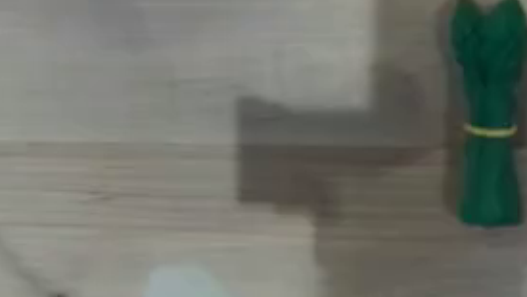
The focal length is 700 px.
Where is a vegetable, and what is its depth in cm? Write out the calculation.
Location: (491, 106)
Endpoints: (490, 6), (490, 227)
Apparent size = 227 - 6 = 221 px
True size: about 9.6 cm
Distance from the camera = focal length * true size / apparent size = 700 * 9.6 / 221 = 30.4 cm
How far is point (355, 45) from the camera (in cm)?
31.3
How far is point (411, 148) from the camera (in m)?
0.321
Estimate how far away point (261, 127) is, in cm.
31.8
